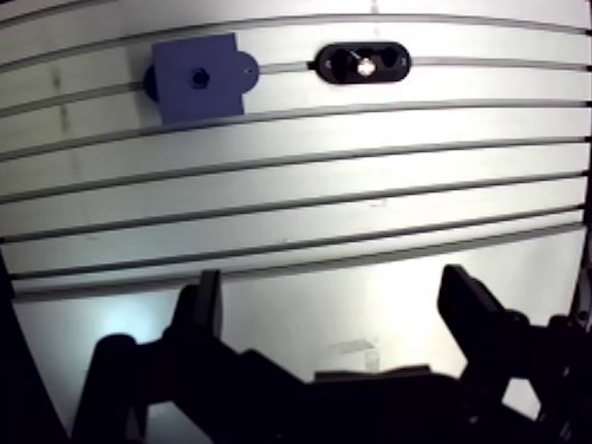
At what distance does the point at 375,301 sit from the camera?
0.559 m

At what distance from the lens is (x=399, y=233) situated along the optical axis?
0.543m

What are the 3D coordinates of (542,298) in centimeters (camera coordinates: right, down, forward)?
(37.4, 11.2, 60.3)

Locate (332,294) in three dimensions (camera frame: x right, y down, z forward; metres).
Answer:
(0.045, 0.088, 0.545)

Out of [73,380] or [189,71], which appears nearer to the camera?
[189,71]

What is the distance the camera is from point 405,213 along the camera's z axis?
53.2 cm

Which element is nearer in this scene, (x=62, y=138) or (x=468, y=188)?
(x=62, y=138)

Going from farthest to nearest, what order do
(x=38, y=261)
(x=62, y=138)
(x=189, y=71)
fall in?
(x=38, y=261)
(x=62, y=138)
(x=189, y=71)

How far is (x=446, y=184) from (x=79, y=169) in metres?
0.426

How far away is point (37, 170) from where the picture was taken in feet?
1.458

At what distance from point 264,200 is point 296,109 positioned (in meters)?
0.106

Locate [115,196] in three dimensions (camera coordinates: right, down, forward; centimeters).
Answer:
(-19.8, -2.8, 47.0)

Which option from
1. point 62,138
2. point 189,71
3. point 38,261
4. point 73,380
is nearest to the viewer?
point 189,71

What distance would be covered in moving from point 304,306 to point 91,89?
0.349 meters

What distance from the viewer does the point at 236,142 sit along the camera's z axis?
472mm

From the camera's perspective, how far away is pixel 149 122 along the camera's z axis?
0.449 m

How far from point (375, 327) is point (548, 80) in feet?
1.302

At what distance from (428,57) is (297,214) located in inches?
9.30

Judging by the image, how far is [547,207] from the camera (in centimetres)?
56.5

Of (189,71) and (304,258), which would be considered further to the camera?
(304,258)

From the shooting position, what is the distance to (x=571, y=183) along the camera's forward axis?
0.559m

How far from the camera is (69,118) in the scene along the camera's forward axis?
433 mm

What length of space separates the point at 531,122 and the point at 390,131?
20.1cm
